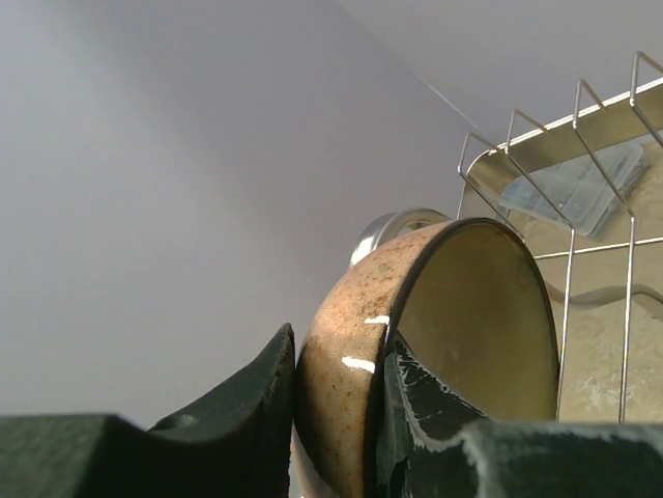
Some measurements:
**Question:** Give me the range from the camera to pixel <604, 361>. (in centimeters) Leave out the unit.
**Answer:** 48.7

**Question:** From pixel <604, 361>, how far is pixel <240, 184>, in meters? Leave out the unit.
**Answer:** 0.494

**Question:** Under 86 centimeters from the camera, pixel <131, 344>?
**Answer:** yes

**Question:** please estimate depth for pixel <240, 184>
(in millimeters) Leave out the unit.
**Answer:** 590

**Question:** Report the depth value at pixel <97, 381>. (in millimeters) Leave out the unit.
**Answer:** 516

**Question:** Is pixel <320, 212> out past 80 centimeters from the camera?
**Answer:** no

